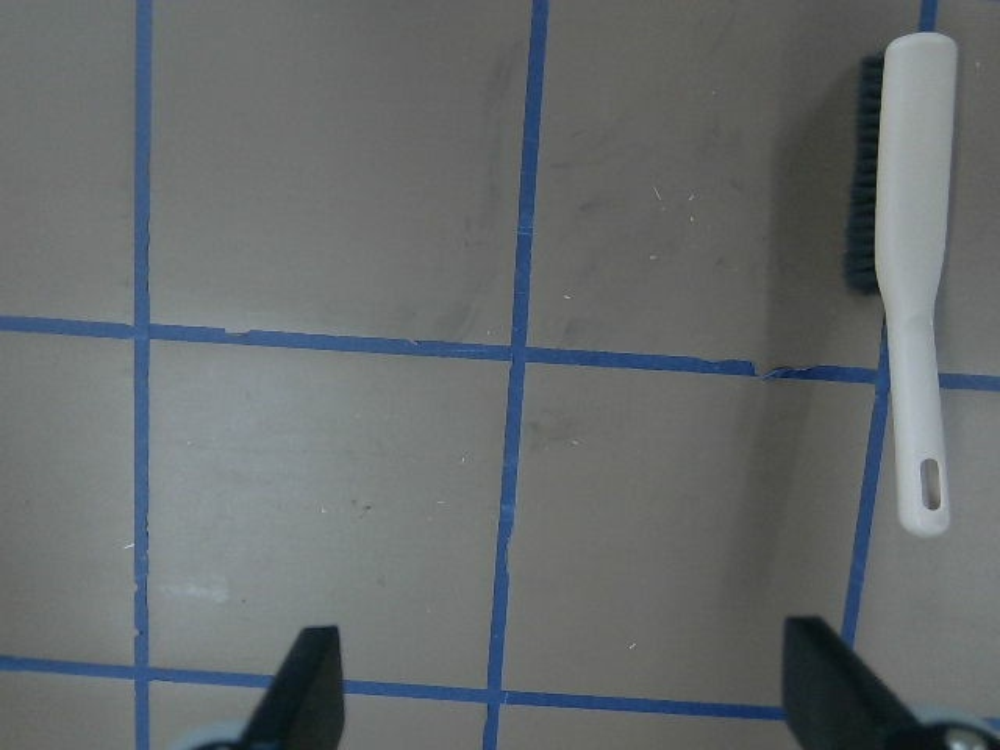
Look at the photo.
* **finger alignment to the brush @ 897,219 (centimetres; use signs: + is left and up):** -20.5, 12.0
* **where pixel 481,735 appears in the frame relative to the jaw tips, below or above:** below
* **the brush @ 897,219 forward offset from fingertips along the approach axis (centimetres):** 25.7
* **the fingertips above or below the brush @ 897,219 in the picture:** below
